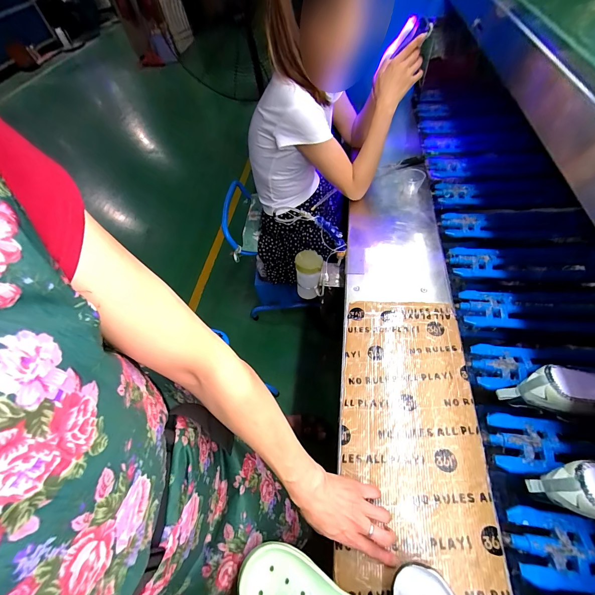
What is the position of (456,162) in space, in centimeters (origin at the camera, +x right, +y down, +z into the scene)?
(56.1, -47.5, 103.1)

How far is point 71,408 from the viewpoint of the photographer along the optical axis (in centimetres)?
15.7

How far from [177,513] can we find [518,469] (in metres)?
0.532

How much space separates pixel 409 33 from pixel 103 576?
1.157 meters

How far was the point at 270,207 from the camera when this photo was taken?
103.7 centimetres

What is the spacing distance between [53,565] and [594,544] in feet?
2.198

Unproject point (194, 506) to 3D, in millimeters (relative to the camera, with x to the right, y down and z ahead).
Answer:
(-115, 233, 326)

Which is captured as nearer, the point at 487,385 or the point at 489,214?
the point at 487,385

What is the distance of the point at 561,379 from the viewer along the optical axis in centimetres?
48.1

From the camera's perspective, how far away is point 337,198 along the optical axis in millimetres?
1163

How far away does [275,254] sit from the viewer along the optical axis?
3.681ft

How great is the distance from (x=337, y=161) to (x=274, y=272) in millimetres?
493

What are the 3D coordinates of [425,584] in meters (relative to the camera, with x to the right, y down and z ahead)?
(0.169, 0.378, 0.385)

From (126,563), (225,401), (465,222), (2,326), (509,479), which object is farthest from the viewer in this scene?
(465,222)

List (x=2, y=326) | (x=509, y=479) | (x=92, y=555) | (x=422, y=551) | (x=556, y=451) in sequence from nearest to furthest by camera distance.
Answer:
(x=2, y=326) → (x=92, y=555) → (x=422, y=551) → (x=556, y=451) → (x=509, y=479)

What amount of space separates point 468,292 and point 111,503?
752 mm

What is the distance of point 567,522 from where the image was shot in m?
0.448

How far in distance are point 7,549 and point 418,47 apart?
3.460 ft

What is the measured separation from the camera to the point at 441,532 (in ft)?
1.409

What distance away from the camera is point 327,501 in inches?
15.70

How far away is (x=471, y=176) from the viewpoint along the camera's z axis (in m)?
1.045

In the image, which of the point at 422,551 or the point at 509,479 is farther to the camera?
the point at 509,479

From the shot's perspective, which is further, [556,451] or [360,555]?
[556,451]
